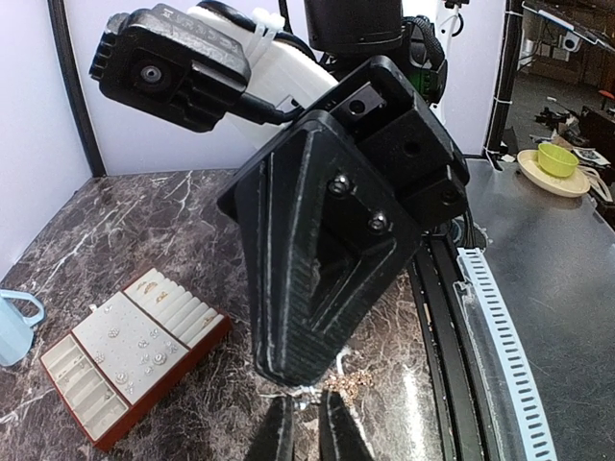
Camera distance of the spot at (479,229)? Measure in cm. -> 49.7
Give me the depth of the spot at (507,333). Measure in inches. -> 13.2
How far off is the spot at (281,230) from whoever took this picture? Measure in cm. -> 9.9
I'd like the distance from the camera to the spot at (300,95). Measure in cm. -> 12.8
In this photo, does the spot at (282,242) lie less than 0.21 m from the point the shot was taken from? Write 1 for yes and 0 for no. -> 1
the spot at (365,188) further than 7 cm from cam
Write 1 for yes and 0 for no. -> 1
